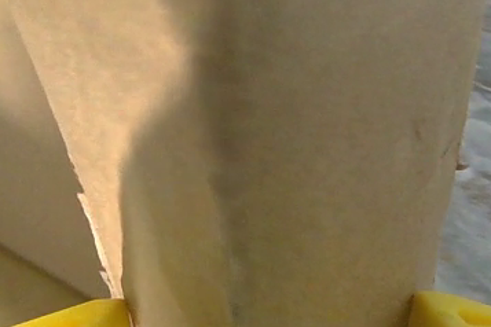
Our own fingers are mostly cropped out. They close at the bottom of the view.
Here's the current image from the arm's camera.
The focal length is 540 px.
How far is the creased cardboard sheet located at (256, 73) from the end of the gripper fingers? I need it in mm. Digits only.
57

